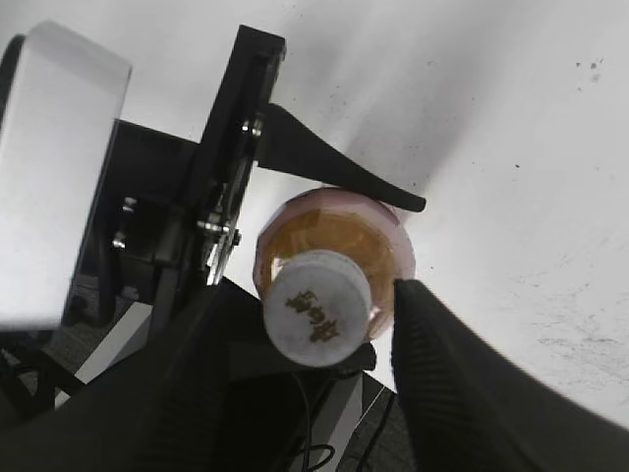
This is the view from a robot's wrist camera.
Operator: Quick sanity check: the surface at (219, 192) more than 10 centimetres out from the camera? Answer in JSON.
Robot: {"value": true}
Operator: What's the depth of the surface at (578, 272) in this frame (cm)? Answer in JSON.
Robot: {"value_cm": 32.7}
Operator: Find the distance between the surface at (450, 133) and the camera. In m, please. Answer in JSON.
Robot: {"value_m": 0.327}
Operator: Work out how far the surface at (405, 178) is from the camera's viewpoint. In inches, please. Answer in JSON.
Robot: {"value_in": 13.2}
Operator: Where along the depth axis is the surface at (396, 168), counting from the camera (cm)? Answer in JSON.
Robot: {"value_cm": 33.6}
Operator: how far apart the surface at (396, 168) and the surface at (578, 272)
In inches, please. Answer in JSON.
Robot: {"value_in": 5.5}
